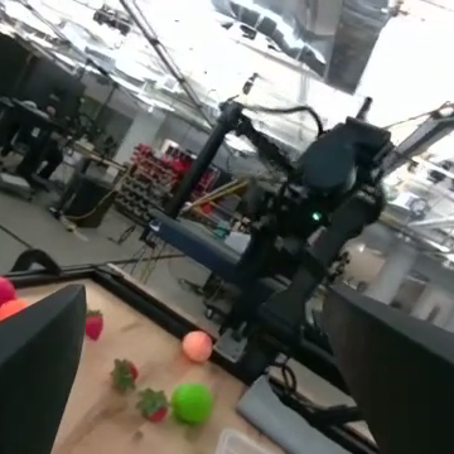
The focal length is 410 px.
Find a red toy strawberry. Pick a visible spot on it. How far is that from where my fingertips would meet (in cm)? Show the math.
Where the fingertips would meet: pixel (207, 302), depth: about 11.0 cm
Red toy strawberry: pixel (154, 404), depth: about 49.4 cm
Forward = object depth - fingertip depth = 49.4 - 11.0 = 38.4 cm
Right of the fingertips: about -2.9 cm
Down from the fingertips: about 19.0 cm
Distance = sqrt(forward^2 + right^2 + down^2) = sqrt(38.4^2 + (-2.9)^2 + 19.0^2) = 42.9 cm
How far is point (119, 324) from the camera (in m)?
0.71
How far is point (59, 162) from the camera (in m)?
4.63
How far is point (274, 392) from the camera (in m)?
0.72
